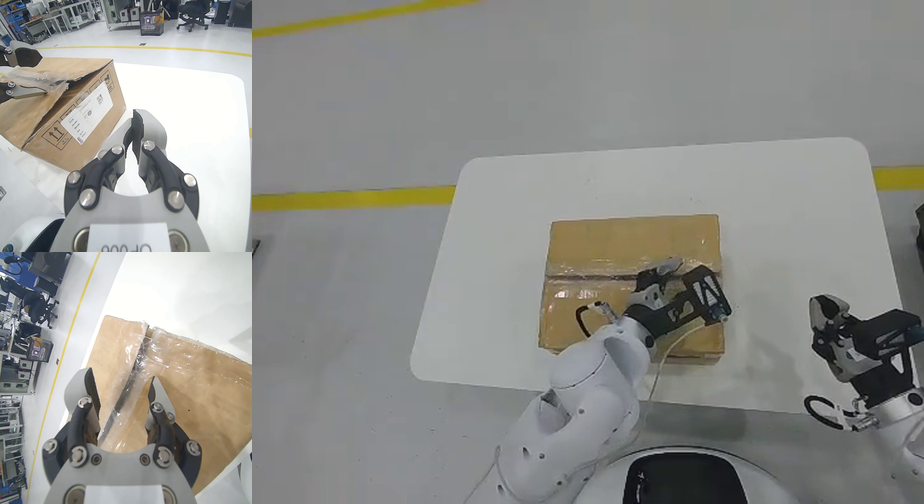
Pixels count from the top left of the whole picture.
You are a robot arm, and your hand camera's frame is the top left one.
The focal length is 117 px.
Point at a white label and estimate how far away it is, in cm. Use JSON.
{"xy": [88, 109], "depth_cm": 24.4}
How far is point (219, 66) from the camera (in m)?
1.489
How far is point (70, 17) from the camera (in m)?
3.729
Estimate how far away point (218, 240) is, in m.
0.172
